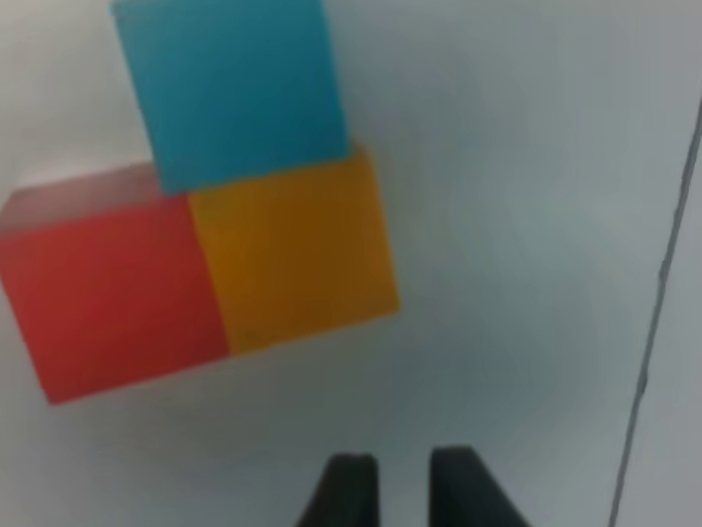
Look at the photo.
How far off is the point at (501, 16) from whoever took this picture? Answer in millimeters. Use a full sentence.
The point at (501, 16) appears at a camera distance of 230 mm.
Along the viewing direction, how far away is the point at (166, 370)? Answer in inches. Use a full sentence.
The distance from the camera to the point at (166, 370) is 7.3 in.
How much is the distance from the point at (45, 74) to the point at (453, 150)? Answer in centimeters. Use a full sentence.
The vector from the point at (45, 74) to the point at (453, 150) has a length of 10.4 cm.
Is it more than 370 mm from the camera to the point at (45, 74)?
no
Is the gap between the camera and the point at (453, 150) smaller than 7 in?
no
